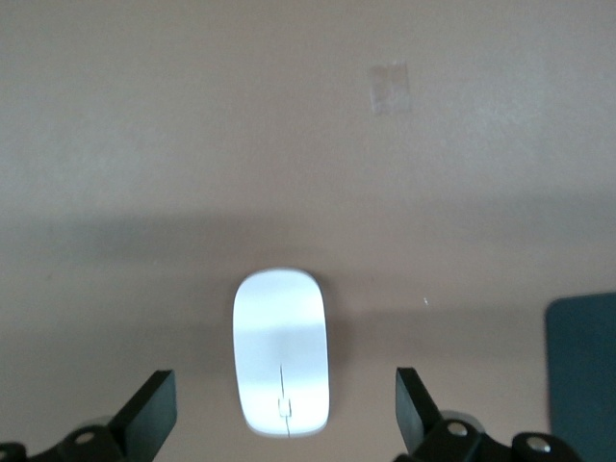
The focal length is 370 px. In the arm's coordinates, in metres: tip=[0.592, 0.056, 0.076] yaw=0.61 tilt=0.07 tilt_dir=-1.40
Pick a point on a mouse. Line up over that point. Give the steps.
Mouse: pixel (282, 350)
Spot straight below the gripper: (297, 317)
Gap right in the picture ~ -0.011 m
Gap up in the picture ~ -0.021 m
Picture right, in the arm's axes = (cos(yaw), sin(yaw)) = (cos(0.61), sin(0.61)) = (0.820, 0.573)
Picture up, in the arm's axes = (-sin(yaw), cos(yaw)) = (-0.573, 0.820)
Move = gap right * picture right + gap up * picture up = -0.011 * (0.820, 0.573) + (-0.021) * (-0.573, 0.820) = (0.003, -0.024) m
New position = tip + move = (0.592, 0.056) + (0.003, -0.024) = (0.595, 0.032) m
Distance to move = sqrt(0.003**2 + (-0.024)**2) = 0.024 m
Lined up already (within 0.02 m)? 0.024 >= 0.02, so no
